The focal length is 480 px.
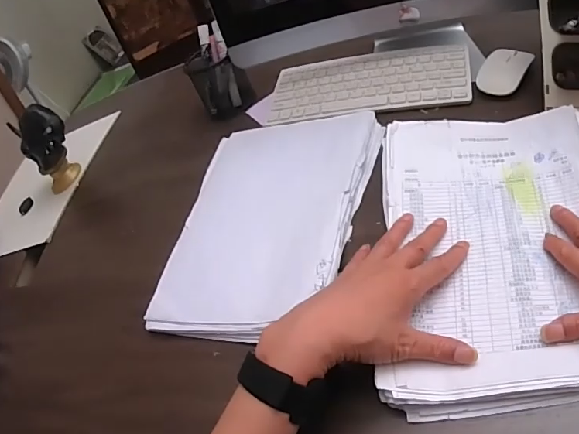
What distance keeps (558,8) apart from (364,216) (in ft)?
1.051

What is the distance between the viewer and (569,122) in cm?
42.1

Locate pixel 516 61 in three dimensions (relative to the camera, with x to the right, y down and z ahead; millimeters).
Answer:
(281, -212, 545)

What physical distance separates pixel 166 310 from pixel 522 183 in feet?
1.237

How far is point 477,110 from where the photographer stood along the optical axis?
0.537 meters

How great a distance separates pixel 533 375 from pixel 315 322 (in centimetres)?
16.3

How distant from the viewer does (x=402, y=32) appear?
73.8 cm

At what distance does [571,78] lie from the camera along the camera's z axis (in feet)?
1.424

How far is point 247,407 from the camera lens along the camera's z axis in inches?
11.73

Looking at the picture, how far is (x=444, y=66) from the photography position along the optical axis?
58.9 centimetres

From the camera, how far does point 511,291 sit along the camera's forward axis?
1.150 feet

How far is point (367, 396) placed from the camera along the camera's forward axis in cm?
34.8

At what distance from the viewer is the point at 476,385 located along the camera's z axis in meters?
0.311

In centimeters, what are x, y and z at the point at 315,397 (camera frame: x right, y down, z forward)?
(1.7, 14.4, 36.4)

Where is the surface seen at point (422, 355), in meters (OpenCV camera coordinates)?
(0.094, 0.101, 0.324)

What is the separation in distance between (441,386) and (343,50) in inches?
22.62
